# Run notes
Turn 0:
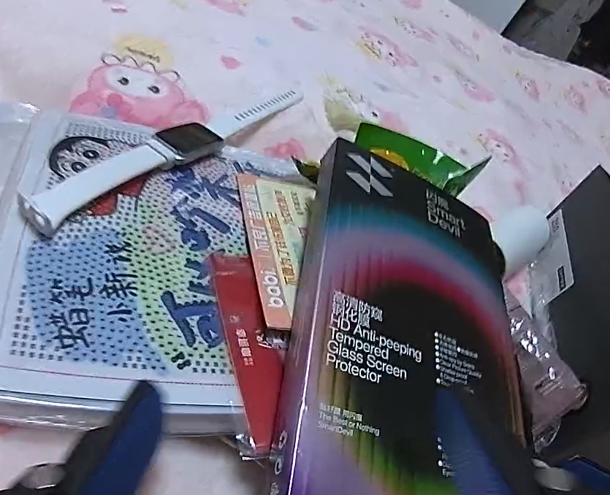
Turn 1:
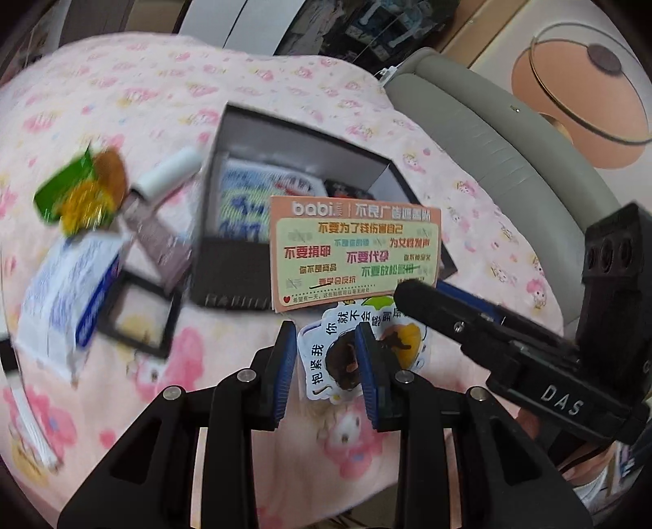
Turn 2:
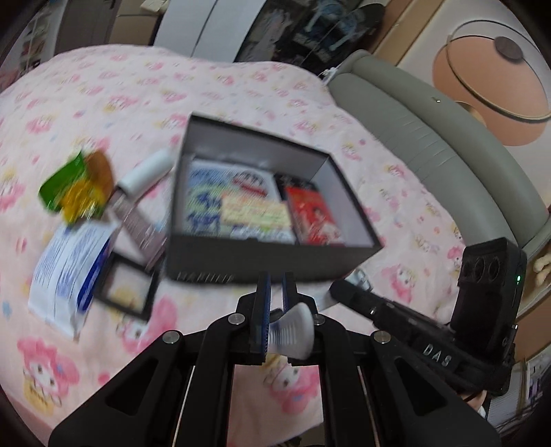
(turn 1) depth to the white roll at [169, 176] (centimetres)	25
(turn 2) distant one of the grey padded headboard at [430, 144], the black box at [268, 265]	grey padded headboard
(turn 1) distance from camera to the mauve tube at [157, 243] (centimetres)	20
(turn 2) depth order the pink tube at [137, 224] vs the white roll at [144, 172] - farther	white roll
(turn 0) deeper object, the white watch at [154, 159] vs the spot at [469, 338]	white watch at [154, 159]
